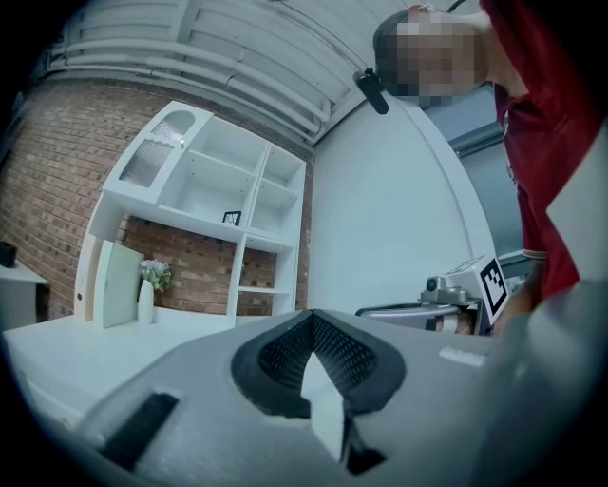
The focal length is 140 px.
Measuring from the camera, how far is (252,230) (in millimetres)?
660

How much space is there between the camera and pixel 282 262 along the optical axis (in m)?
0.855

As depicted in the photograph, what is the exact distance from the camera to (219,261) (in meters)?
0.794

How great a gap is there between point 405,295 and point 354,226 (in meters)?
0.529

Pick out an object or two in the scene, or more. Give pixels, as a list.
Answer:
- vase (146, 300)

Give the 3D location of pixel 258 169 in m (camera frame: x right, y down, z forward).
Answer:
(-0.281, -0.430, 0.772)

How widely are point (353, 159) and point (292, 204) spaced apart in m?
0.697

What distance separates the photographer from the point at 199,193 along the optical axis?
726mm

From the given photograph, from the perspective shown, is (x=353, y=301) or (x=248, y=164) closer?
(x=353, y=301)

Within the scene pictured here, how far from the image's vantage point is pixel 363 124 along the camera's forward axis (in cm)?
109.0

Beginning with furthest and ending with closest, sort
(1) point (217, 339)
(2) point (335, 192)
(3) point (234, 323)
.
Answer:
(2) point (335, 192) > (3) point (234, 323) > (1) point (217, 339)

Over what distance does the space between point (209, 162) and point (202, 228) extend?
1.140 feet

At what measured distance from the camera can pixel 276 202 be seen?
0.955 m

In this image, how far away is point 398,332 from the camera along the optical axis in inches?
2.69

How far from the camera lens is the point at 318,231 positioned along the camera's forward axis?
4.002ft

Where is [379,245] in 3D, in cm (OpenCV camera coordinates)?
(42.7, 1.9, 78.7)

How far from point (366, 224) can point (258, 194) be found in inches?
28.37
